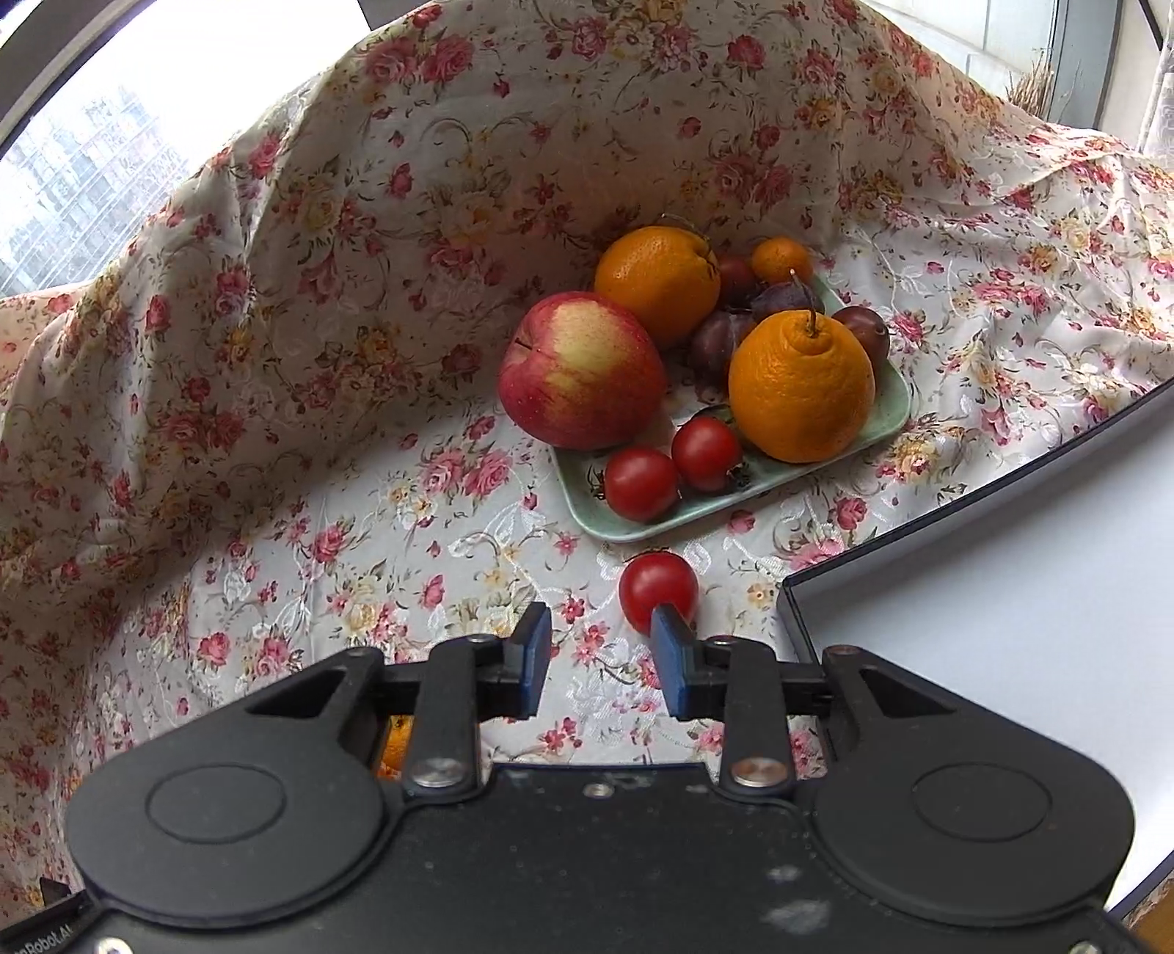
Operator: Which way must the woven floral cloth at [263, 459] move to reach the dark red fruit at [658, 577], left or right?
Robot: right
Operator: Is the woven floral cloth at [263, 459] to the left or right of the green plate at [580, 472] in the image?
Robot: left
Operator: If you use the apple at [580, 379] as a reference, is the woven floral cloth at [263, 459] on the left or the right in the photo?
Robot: left
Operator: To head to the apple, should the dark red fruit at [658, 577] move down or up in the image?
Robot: up
